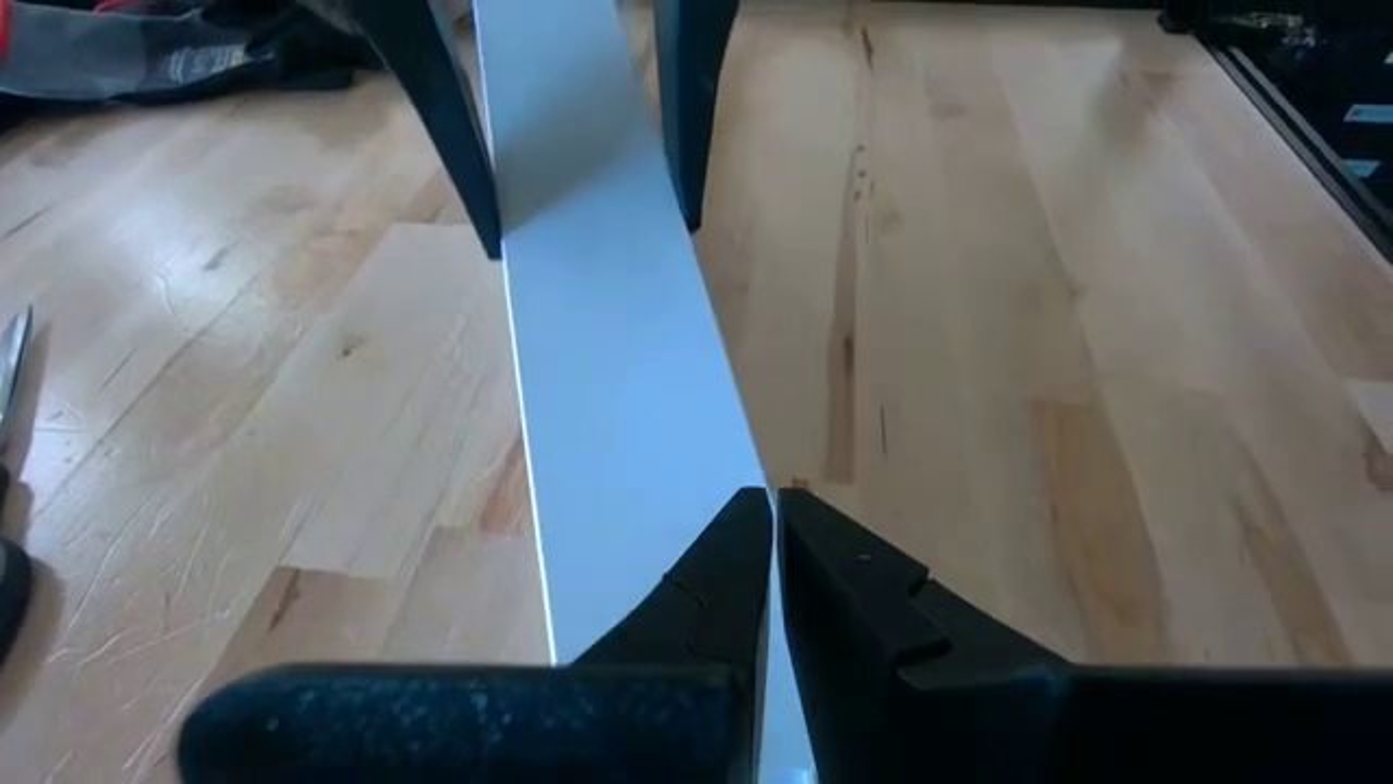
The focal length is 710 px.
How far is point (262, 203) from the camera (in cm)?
35.7
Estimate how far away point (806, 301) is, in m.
0.295
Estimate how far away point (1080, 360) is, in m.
0.269
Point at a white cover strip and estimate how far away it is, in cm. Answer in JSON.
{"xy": [640, 443], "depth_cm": 14.7}
